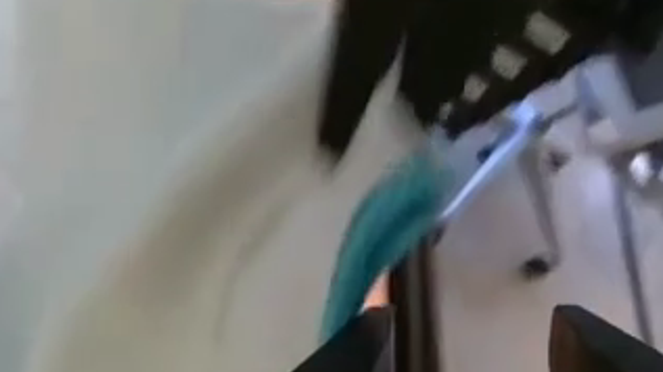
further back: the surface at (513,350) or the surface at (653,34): The surface at (513,350).
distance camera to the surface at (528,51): 53.7cm.
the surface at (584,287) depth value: 171.1cm.
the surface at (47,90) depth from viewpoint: 24.5cm.
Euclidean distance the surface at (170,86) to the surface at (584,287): 163.8cm.
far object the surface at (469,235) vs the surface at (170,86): The surface at (469,235).
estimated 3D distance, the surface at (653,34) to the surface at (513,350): 105.4cm.
